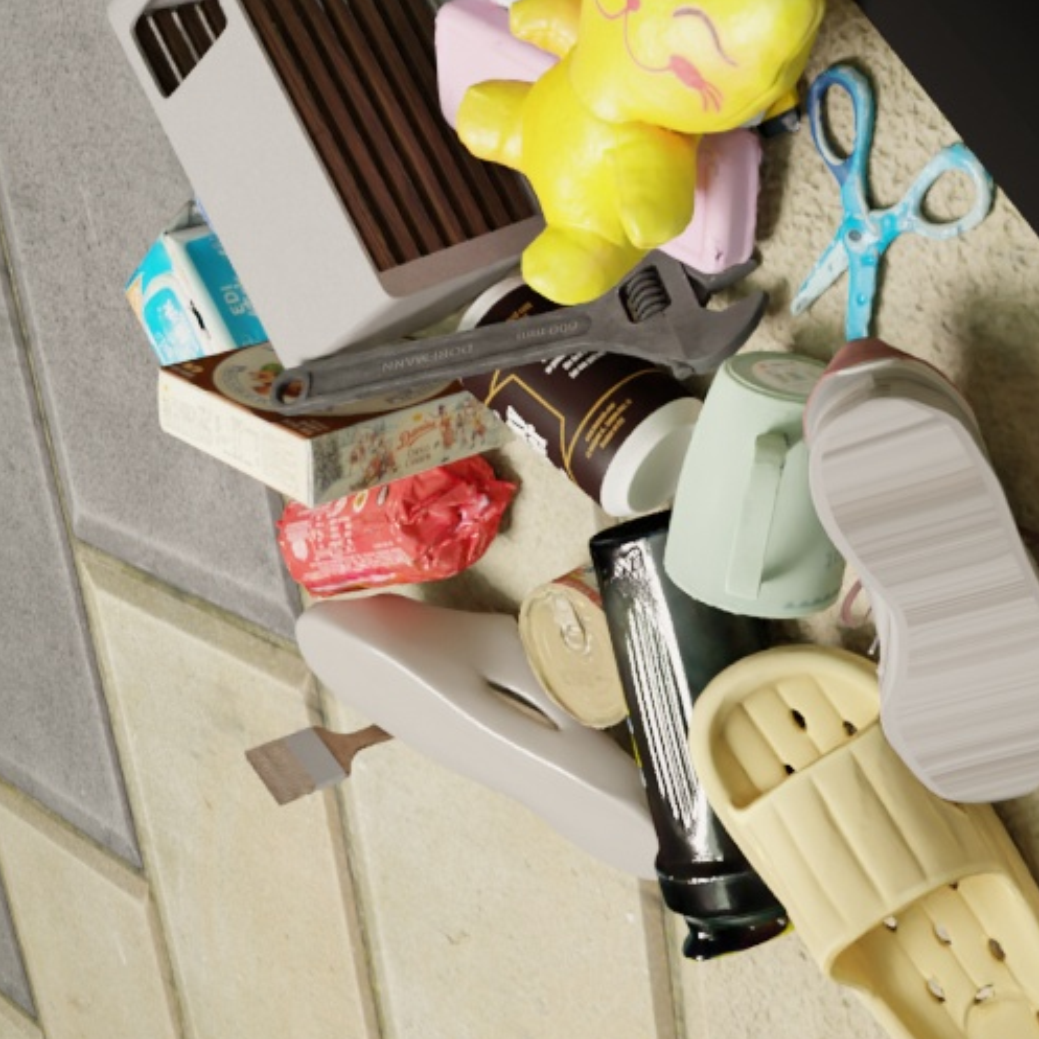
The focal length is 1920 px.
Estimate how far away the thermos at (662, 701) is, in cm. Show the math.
Edge pixels: (664, 513), (755, 946)
Physical size across the view ≈ 22.4 cm
Apparent size = √((755 - 664)² + (946 - 513)²) = 442 px
Distance = focal length × physical size / apparent size = 1920 × 22.4 / 442 = 97.3 cm
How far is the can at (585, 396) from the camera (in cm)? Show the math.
Edge pixels: (467, 308), (675, 494)
Physical size across the view ≈ 14.1 cm
Apparent size = √((675 - 467)² + (494 - 308)²) = 279 px
Distance = focal length × physical size / apparent size = 1920 × 14.1 / 279 = 97.0 cm
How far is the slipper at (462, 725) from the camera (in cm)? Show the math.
Edge pixels: (296, 621), (655, 837)
Physical size across the view ≈ 24.4 cm
Apparent size = √((655 - 296)² + (837 - 621)²) = 419 px
Distance = focal length × physical size / apparent size = 1920 × 24.4 / 419 = 111.8 cm
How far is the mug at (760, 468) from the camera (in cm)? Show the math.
Edge pixels: (760, 350), (761, 619)
Physical size across the view ≈ 12.2 cm
Apparent size = √((761 - 760)² + (619 - 350)²) = 269 px
Distance = focal length × physical size / apparent size = 1920 × 12.2 / 269 = 87.1 cm
